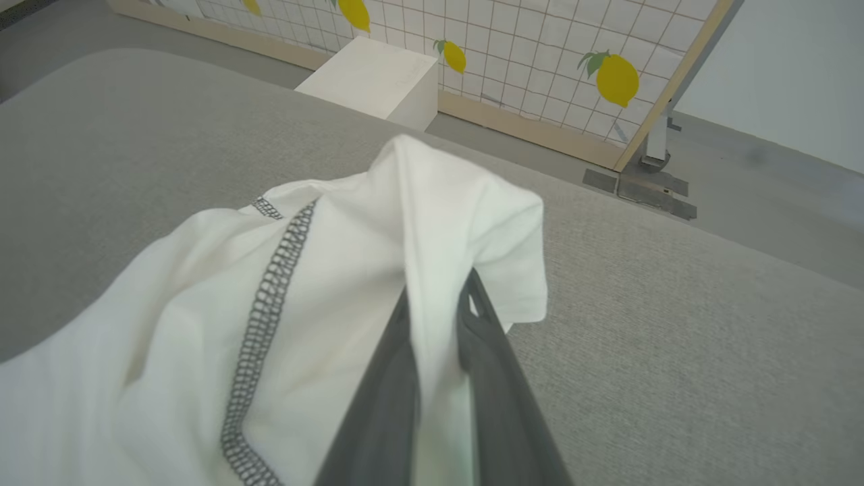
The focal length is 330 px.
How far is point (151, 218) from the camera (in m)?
0.236
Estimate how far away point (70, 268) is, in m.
0.215
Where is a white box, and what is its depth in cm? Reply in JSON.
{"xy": [376, 78], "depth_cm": 66.5}
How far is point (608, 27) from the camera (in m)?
0.518
